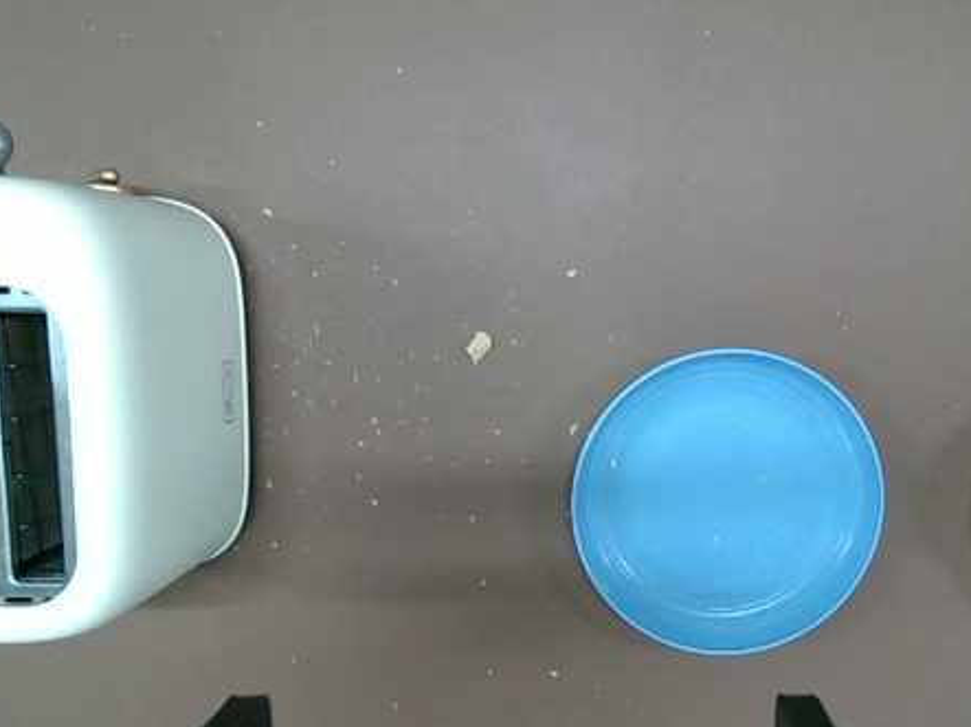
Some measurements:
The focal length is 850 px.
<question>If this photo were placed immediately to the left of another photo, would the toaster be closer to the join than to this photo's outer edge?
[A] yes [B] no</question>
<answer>[B] no</answer>
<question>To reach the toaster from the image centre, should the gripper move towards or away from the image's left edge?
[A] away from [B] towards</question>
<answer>[B] towards</answer>
